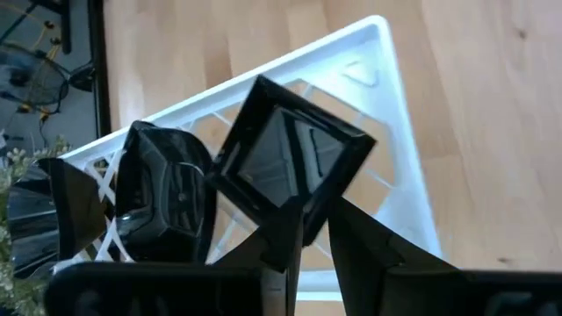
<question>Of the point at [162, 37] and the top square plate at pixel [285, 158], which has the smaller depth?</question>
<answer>The top square plate at pixel [285, 158]</answer>
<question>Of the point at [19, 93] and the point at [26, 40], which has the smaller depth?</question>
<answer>The point at [19, 93]</answer>
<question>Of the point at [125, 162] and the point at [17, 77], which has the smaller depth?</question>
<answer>The point at [125, 162]</answer>
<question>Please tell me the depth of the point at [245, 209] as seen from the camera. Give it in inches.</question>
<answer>5.8in</answer>
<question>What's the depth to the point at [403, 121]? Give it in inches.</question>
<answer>5.4in</answer>
